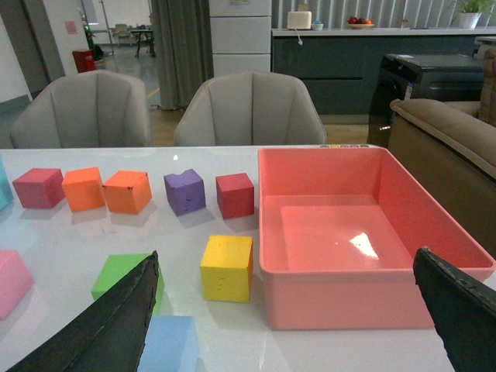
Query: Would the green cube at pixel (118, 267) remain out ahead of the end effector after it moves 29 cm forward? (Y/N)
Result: N
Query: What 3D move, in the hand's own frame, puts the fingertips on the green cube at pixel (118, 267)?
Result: Left: 16.8 cm, down: 20.1 cm, forward: 20.1 cm
